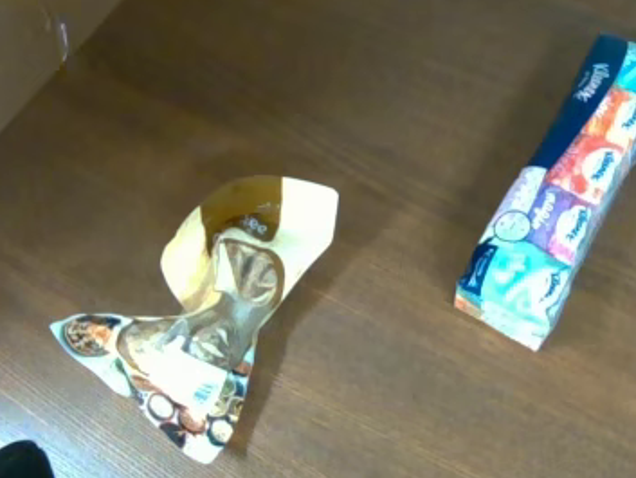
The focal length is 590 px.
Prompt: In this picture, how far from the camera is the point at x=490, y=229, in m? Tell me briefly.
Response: From where the picture was taken, the point at x=490, y=229 is about 0.410 m away.

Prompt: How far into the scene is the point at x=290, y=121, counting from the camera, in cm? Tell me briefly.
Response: The camera is separated from the point at x=290, y=121 by 55.0 cm.

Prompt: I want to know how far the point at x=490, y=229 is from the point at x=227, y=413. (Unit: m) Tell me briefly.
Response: The real-world distance between the point at x=490, y=229 and the point at x=227, y=413 is approximately 0.232 m.

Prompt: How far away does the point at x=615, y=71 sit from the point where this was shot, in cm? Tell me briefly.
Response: From the viewpoint of this photo, the point at x=615, y=71 is 44.6 cm away.

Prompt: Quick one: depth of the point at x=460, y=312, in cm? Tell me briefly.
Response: The camera sees the point at x=460, y=312 at a depth of 44.4 cm.

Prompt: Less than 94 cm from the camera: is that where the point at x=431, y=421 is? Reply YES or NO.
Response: YES

